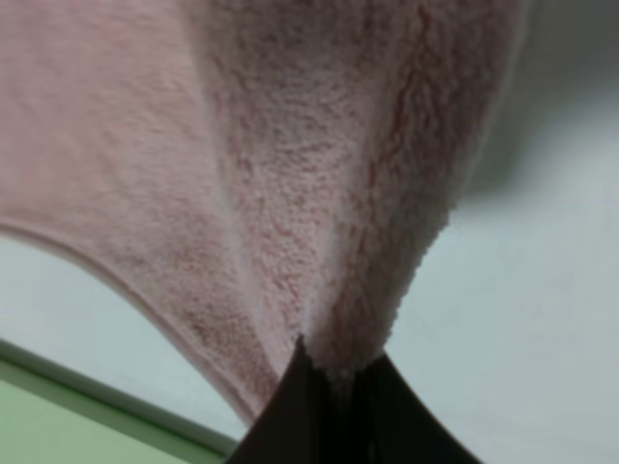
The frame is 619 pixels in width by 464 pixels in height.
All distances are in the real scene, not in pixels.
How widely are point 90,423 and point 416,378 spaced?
0.187 metres

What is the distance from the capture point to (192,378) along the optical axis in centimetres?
25.8

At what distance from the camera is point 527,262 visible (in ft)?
0.543

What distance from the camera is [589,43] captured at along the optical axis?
12.8 cm

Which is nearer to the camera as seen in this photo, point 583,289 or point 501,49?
point 501,49

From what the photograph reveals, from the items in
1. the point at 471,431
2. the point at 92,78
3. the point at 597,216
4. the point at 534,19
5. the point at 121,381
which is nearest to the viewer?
the point at 534,19

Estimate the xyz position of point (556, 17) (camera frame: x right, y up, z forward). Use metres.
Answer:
(0.053, 0.045, 0.127)

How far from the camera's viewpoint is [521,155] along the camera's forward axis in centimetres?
14.8

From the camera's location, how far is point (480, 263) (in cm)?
17.1

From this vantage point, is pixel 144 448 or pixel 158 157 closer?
pixel 158 157

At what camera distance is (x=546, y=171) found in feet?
0.486

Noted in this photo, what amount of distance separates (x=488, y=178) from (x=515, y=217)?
14 mm

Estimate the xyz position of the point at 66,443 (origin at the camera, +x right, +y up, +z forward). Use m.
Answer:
(-0.135, -0.120, 0.331)

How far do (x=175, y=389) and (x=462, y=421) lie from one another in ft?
0.419

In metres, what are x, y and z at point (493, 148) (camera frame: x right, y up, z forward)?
(0.047, 0.020, 0.149)

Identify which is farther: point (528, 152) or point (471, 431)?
point (471, 431)

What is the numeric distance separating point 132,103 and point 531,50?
0.111 meters

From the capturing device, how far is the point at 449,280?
17.8 centimetres

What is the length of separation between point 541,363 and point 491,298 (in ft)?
0.095

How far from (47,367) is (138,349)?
7.0 centimetres

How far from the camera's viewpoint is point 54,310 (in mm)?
264

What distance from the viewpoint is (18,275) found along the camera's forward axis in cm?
25.8

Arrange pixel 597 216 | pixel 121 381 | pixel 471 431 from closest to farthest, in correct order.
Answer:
pixel 597 216 < pixel 471 431 < pixel 121 381
